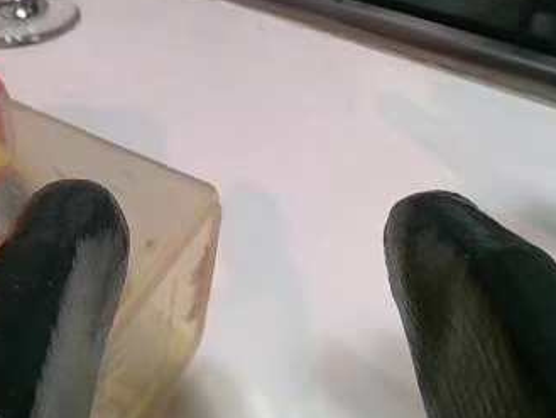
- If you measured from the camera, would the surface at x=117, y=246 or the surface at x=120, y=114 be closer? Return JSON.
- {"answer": "surface at x=117, y=246"}
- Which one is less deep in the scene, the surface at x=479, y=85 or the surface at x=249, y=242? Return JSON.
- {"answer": "surface at x=249, y=242"}
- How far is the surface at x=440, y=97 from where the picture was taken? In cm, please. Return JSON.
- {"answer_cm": 29.1}
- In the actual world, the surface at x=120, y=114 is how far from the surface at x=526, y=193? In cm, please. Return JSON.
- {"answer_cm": 15.4}
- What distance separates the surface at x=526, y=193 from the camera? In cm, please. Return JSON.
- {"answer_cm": 24.1}
